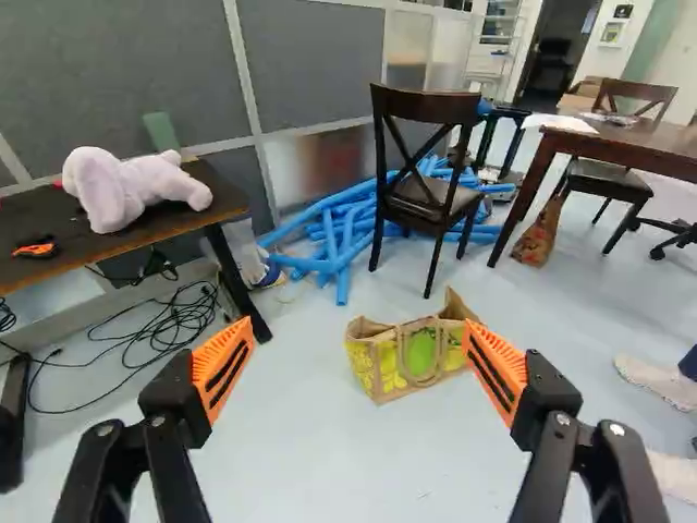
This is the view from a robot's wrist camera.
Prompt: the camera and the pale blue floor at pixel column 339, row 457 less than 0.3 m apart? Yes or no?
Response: No

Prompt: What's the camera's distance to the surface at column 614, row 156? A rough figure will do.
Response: Approximately 1.0 m

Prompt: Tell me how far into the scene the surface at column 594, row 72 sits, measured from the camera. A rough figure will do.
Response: Approximately 4.9 m

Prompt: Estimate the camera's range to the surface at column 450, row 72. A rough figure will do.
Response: Approximately 1.9 m

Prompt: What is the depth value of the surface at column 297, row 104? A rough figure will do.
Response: Approximately 1.3 m

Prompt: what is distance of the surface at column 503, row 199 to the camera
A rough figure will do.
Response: Approximately 2.2 m

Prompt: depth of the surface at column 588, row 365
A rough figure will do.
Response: Approximately 1.1 m

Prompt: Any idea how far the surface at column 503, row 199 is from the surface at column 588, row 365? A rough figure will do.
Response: Approximately 1.5 m

